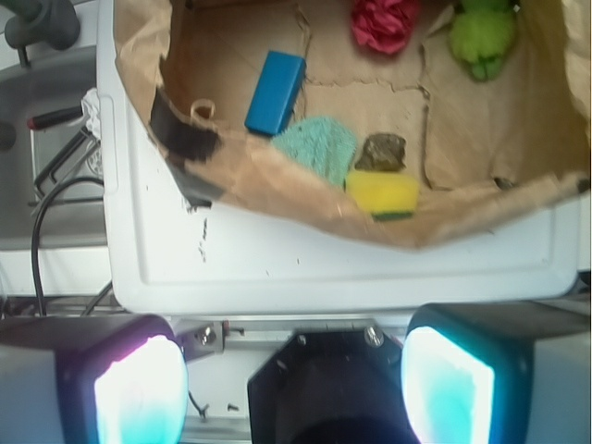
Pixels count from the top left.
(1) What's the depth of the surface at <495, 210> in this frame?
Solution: Approximately 127 mm
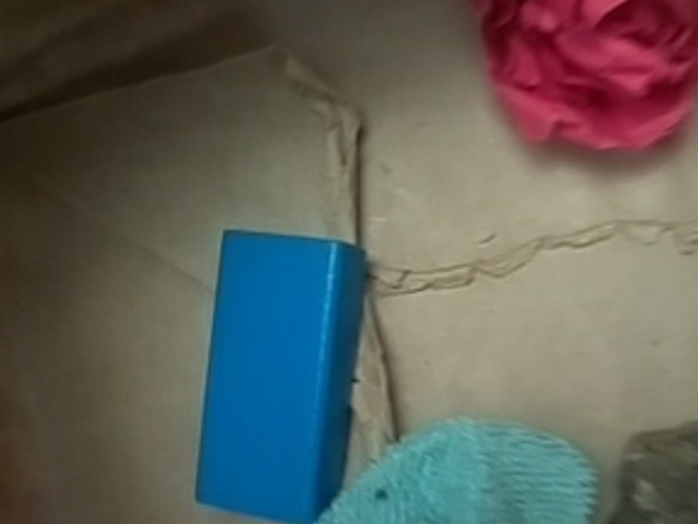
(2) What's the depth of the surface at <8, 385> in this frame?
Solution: Approximately 204 mm
